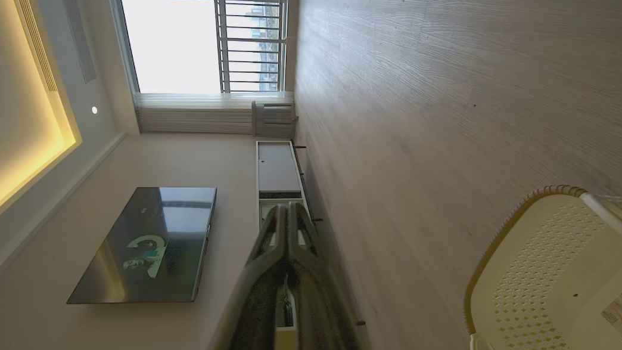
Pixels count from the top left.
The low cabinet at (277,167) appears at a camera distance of 2.47 m.
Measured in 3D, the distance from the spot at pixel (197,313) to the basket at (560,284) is 1.77 m.
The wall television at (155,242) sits 2.05 m from the camera.
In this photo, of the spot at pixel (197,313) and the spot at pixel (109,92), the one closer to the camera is the spot at pixel (197,313).
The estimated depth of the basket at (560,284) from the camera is 0.45 m.
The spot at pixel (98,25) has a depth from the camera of 3.15 m.
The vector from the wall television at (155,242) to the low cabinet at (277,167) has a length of 1.09 m.
